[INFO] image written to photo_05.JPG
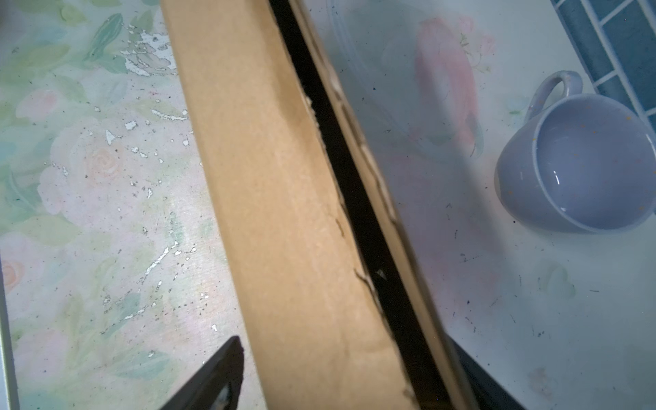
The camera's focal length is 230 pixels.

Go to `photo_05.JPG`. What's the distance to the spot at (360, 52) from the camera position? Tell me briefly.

The spot at (360, 52) sits about 29.6 cm away.

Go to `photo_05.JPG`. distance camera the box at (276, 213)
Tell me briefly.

About 7.3 cm.

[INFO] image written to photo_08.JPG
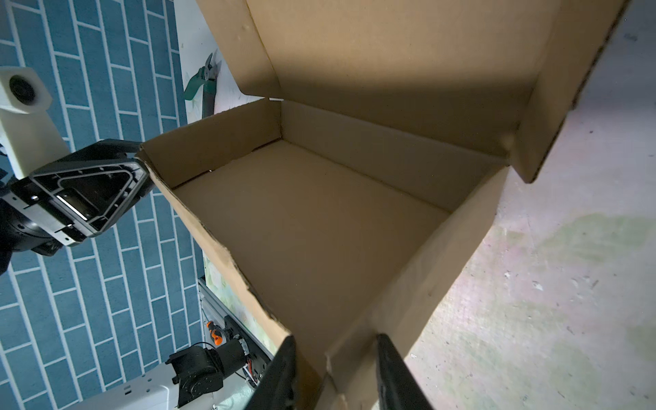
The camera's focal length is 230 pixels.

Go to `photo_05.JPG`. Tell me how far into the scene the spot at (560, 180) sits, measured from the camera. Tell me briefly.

It's about 26.6 cm away.

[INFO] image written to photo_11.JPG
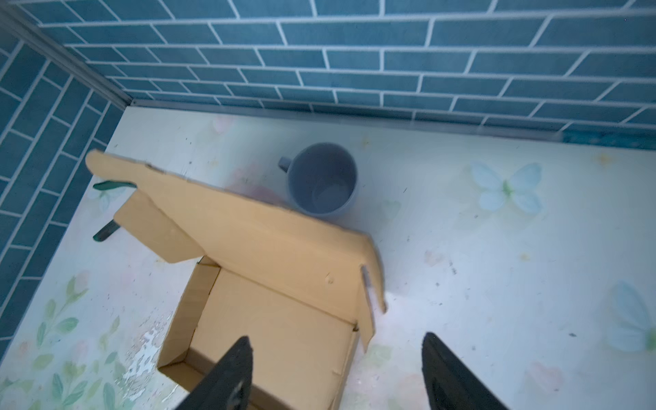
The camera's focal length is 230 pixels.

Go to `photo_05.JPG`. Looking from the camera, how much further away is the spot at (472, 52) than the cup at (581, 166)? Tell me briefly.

The spot at (472, 52) sits 6.0 cm further back.

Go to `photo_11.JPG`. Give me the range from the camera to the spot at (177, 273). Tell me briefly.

46.0 cm from the camera.

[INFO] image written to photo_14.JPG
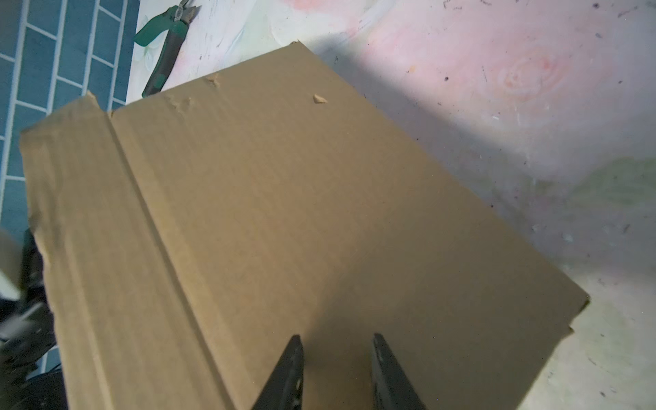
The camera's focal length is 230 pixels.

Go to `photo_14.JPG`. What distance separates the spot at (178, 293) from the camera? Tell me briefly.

10.8 cm.

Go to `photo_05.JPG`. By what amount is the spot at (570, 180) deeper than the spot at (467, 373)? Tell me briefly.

My estimate is 18.6 cm.

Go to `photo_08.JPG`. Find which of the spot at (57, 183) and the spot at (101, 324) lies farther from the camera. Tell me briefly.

My answer is the spot at (101, 324).

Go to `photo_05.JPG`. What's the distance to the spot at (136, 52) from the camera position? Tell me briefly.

About 27.7 cm from the camera.

